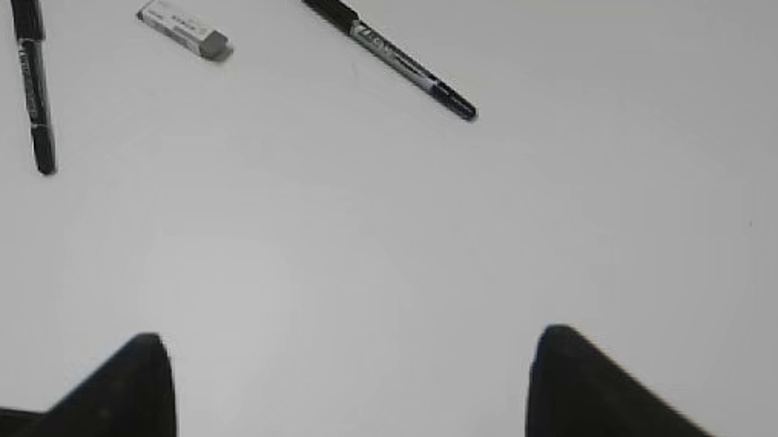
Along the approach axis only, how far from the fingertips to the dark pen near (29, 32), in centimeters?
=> 35.9 centimeters
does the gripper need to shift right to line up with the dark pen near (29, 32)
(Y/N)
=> N
